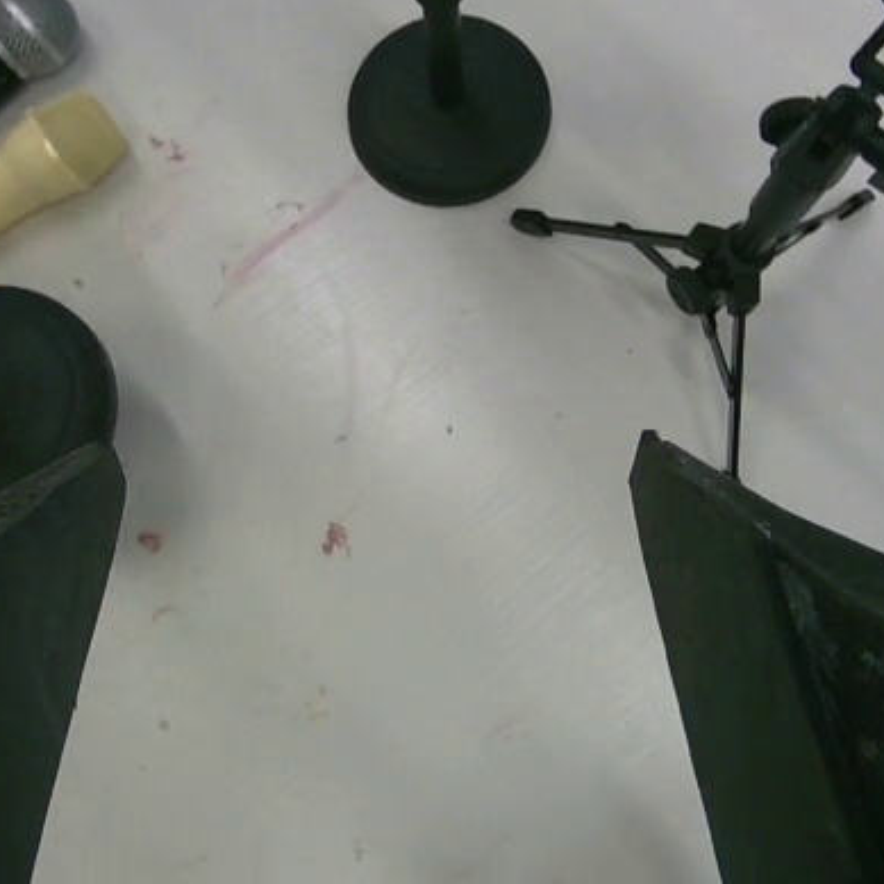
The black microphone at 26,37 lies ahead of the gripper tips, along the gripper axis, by 35.5 cm.
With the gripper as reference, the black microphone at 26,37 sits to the left.
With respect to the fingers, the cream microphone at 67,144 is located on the left.
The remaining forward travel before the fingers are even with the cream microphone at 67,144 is 29.3 cm.
